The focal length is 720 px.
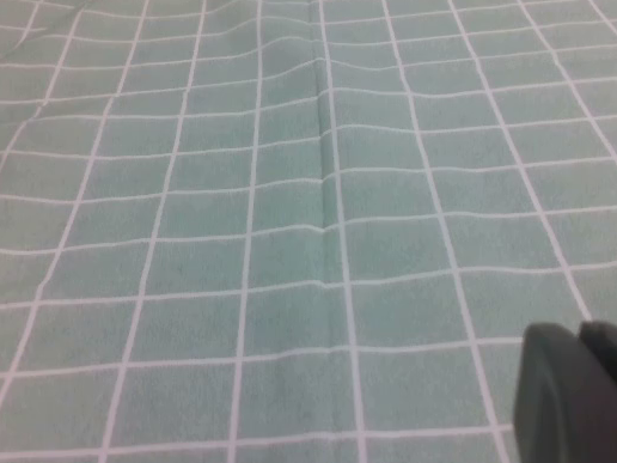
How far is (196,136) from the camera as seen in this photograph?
0.421 m

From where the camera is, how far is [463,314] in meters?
0.292

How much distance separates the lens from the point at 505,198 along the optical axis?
1.145 ft

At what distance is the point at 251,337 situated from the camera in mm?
298

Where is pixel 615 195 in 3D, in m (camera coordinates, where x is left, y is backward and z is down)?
(-0.142, -0.341, -0.017)

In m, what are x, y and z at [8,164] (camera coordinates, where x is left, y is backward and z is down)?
(0.171, -0.413, -0.038)

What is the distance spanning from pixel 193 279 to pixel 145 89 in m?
0.187

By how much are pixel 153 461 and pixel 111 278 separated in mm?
107

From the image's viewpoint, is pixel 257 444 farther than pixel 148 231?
No

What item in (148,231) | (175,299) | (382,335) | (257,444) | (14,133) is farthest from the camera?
(14,133)

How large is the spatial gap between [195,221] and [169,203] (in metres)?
0.023

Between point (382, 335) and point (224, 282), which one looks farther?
point (224, 282)

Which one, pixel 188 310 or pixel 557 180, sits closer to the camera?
pixel 188 310

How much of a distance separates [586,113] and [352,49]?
0.157 metres

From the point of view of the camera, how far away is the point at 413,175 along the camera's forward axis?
0.370 meters

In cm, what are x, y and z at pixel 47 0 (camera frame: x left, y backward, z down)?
(21.0, -58.5, -18.6)

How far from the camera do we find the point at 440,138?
1.288 feet

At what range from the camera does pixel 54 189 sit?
39.3cm

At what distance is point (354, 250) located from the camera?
33.1 cm

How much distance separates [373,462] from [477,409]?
0.139 feet

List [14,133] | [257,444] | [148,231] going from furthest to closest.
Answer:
[14,133], [148,231], [257,444]

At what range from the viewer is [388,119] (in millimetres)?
411

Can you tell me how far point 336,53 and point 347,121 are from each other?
8.4cm
